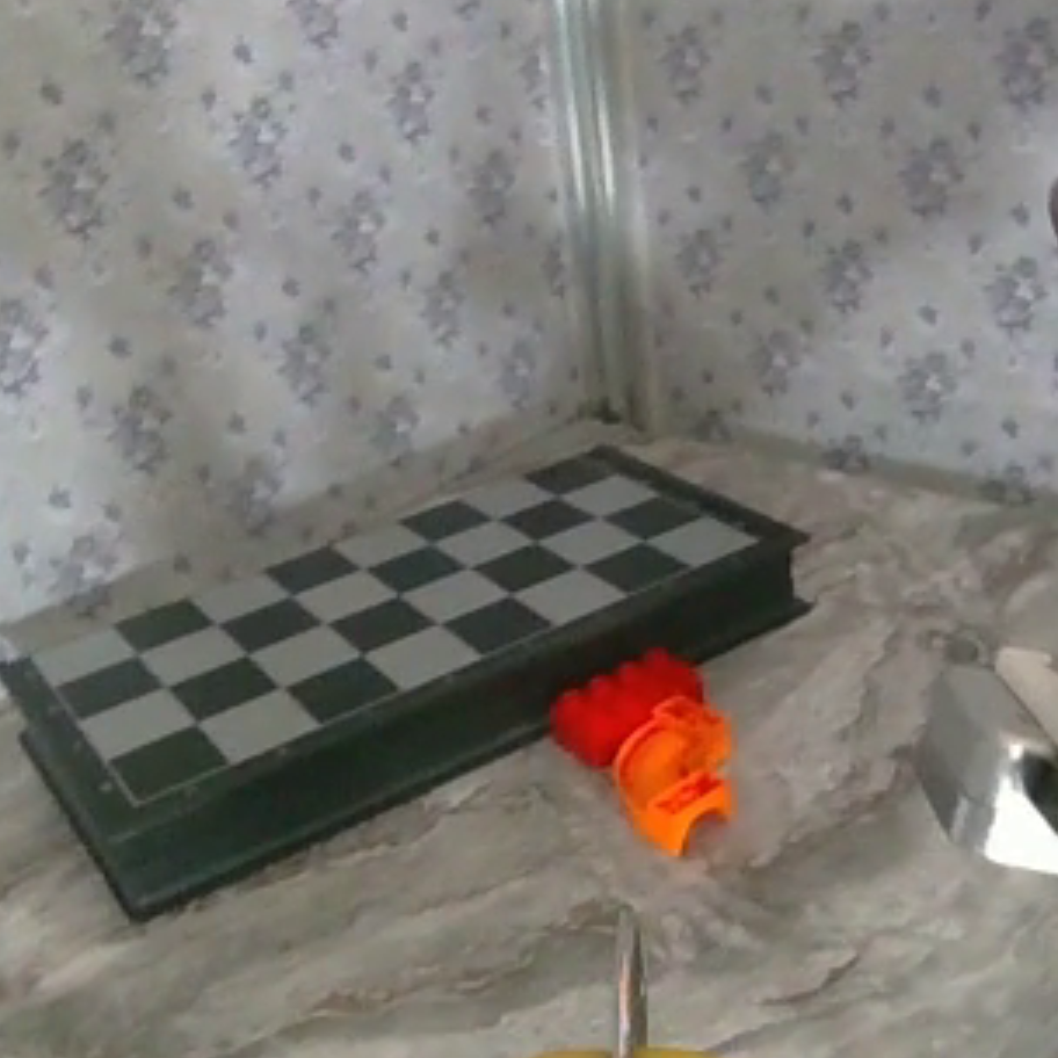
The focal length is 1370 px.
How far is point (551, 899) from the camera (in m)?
0.520
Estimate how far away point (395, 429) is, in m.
0.888
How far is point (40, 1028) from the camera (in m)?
0.485
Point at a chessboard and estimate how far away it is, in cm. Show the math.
Pixel: (241, 722)
Endpoints: (57, 796), (788, 525)
Span in pixels = sqrt((788 - 57)^2 + (796 - 525)^2) = 780 px
Actual span ≈ 36.0 cm
Depth = focal length * actual span / span in pixels = 1370 * 36.0 / 780 = 63.2 cm
